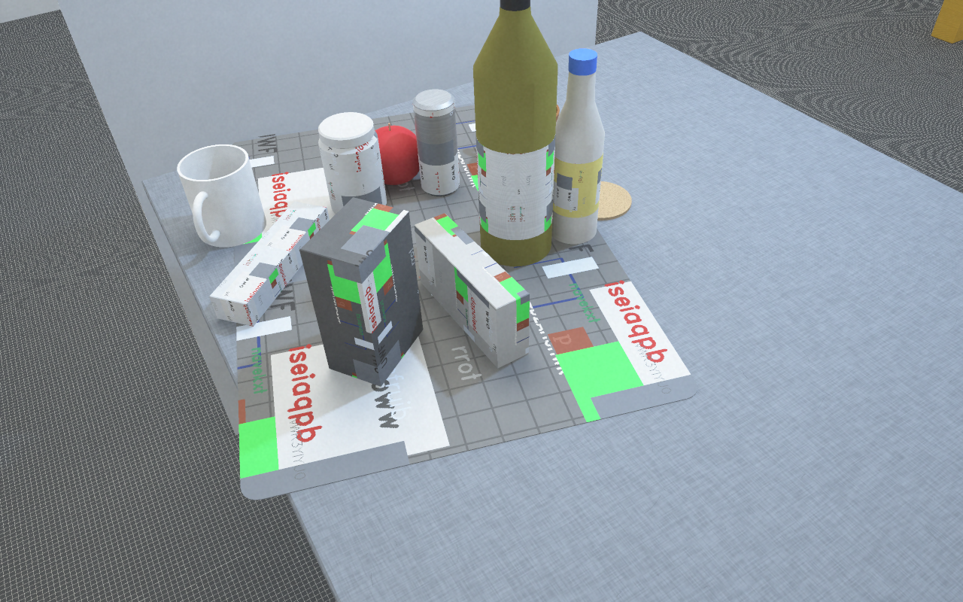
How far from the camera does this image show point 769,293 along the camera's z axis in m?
0.845

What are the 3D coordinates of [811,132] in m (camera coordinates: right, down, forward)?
(0.490, -0.251, 1.105)

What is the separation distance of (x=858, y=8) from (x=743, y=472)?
334.7 centimetres

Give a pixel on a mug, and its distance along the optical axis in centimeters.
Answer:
[222,197], 89.5 centimeters

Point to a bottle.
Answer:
(578,154)

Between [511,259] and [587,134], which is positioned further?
[511,259]

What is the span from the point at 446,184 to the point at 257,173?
0.939 ft

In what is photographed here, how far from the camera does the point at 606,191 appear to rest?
0.999m

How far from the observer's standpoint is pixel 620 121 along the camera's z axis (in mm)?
1148

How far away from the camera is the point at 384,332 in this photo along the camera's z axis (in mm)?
731

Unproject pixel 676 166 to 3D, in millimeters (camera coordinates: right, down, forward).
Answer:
(275, -189, 1048)

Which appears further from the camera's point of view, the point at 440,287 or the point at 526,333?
the point at 440,287

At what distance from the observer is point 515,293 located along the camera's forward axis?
2.394ft

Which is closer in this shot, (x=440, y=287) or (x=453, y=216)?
(x=440, y=287)

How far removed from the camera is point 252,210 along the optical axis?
93.3 cm

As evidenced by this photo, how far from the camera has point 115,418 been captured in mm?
1702

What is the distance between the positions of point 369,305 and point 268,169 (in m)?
0.479

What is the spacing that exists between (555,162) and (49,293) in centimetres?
173.7

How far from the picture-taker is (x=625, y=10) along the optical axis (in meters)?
3.386
